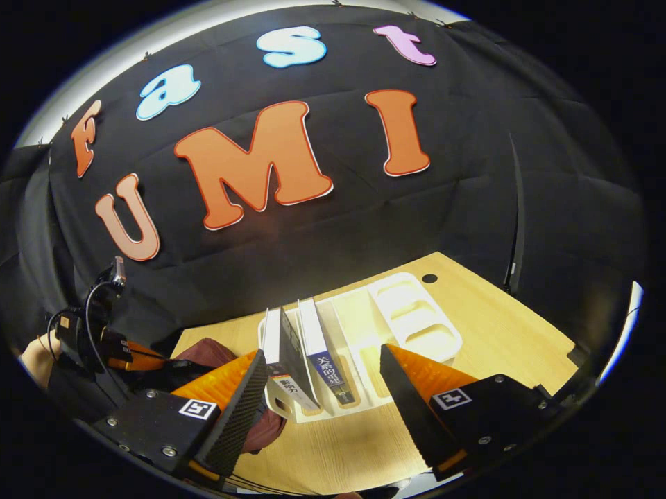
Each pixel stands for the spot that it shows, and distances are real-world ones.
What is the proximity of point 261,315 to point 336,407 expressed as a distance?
0.46 meters

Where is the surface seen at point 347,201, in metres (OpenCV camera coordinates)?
(0.042, -0.147, 0.588)

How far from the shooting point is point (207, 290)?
0.63 metres

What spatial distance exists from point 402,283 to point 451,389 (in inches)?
15.44

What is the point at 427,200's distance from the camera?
0.66 m

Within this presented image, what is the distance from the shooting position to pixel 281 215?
0.56 metres

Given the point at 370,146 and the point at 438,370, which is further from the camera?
the point at 370,146

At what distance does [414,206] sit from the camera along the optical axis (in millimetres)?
655

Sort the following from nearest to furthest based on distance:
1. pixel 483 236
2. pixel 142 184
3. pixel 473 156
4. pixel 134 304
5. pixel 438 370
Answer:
pixel 438 370 < pixel 142 184 < pixel 134 304 < pixel 473 156 < pixel 483 236

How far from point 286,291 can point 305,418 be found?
45.6cm

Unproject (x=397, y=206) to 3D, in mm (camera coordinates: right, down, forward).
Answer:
(194, -147, 638)

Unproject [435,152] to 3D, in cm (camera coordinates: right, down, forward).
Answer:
(31.9, -33.7, 57.0)

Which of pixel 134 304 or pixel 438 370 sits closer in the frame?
pixel 438 370

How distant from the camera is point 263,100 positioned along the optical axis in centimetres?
40.0

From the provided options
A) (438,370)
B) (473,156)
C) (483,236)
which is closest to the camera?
(438,370)

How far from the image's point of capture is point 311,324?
0.34m

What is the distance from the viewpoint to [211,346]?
18.35 inches

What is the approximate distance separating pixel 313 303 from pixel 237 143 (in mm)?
441

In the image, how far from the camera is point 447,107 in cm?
49.9

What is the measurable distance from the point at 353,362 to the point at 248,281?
1.353 ft

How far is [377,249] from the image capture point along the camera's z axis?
0.71m

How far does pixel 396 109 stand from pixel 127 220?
835 mm

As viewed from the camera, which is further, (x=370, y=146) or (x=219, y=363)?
(x=370, y=146)
